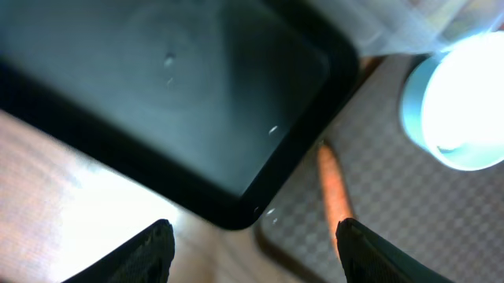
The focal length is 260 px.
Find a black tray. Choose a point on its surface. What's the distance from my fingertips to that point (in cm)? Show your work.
Where the fingertips would meet: at (251, 232), depth ≈ 9.5 cm
Black tray: at (264, 53), depth ≈ 22.7 cm
Ahead = object depth - fingertip depth = 22.7 - 9.5 = 13.2 cm
Right of the fingertips ≈ 1.1 cm
Down from the fingertips ≈ -11.2 cm
Total distance = √(ahead² + right² + down²) = √(13.2² + 1.1² + (-11.2)²) = 17.3 cm
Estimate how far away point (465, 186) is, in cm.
29.7
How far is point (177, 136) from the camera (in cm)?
23.0
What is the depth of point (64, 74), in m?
0.205
